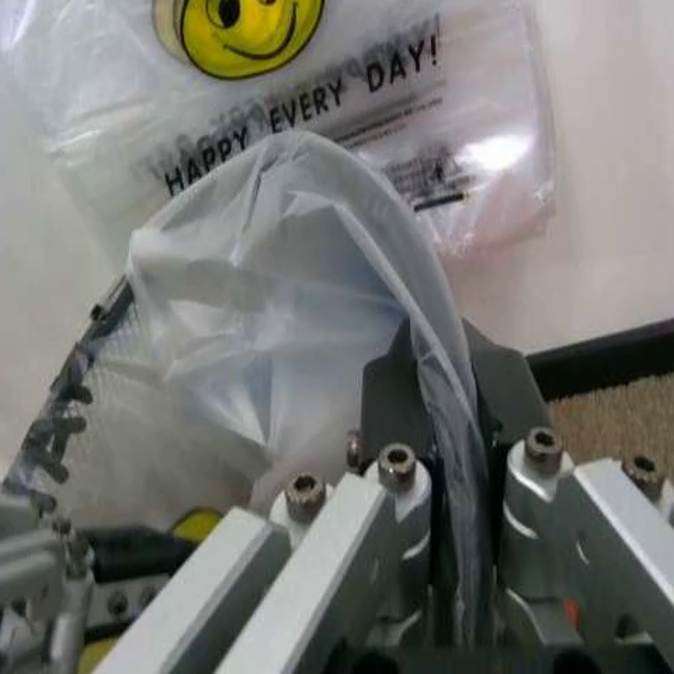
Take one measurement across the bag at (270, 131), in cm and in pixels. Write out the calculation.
True span ≈ 35.5 cm
Opposite edges: (40, 131), (549, 131)
Apparent span = 549 - 40 = 509 px
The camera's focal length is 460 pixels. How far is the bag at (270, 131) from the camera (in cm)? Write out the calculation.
Depth = focal length × true span / apparent span = 460 × 35.5 / 509 = 32.1 cm
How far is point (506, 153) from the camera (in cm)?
30.4
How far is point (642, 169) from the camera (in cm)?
34.8
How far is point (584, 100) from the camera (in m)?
0.329
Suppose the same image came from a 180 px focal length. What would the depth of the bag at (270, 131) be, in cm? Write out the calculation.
Depth = focal length × true span / apparent span = 180 × 35.5 / 509 = 12.6 cm
